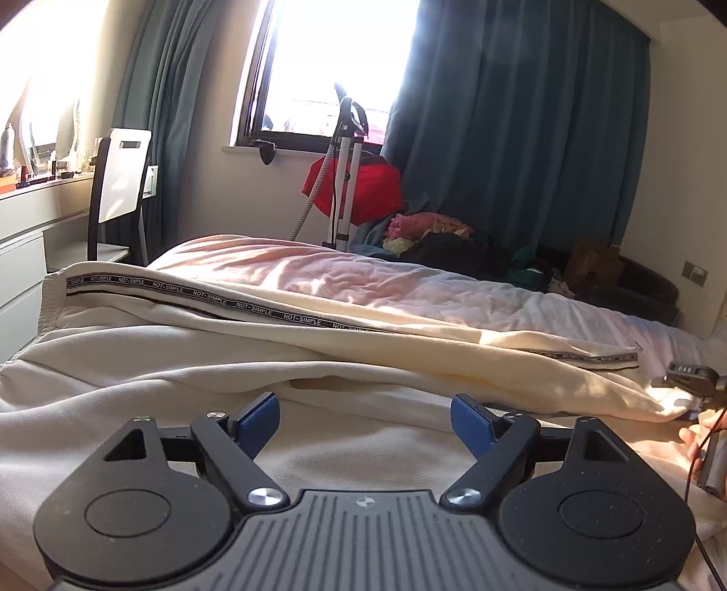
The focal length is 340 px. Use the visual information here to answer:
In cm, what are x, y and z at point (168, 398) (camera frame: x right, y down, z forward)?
(-14.4, 5.9, 21.1)

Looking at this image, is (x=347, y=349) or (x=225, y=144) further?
(x=225, y=144)

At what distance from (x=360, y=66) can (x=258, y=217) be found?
0.98m

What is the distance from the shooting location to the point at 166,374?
22.5cm

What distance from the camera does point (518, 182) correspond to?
1.53 meters

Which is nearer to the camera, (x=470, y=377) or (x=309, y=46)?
(x=470, y=377)

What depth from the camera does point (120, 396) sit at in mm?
189

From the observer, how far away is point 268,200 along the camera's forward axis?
1597 millimetres

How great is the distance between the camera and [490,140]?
1.45m

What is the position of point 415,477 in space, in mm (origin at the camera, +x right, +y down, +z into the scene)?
(37, 119, 230)

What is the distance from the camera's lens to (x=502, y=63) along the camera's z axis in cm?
125.3

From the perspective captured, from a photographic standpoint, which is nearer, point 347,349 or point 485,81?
point 347,349

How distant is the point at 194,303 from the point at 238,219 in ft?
4.81

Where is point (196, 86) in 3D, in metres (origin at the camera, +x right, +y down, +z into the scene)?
(-0.866, -1.178, 1.271)

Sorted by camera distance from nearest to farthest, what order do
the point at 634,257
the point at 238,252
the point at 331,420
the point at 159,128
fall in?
the point at 331,420 → the point at 238,252 → the point at 159,128 → the point at 634,257

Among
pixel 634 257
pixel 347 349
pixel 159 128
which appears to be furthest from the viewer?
pixel 634 257

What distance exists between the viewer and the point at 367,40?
4.445 feet

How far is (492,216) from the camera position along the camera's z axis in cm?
161.6

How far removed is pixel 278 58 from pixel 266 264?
1.60 meters

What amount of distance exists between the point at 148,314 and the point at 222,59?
1.73 metres

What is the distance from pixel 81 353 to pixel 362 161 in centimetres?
123.9

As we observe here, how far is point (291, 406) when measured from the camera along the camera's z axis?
0.867 ft

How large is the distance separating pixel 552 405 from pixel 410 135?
4.736ft
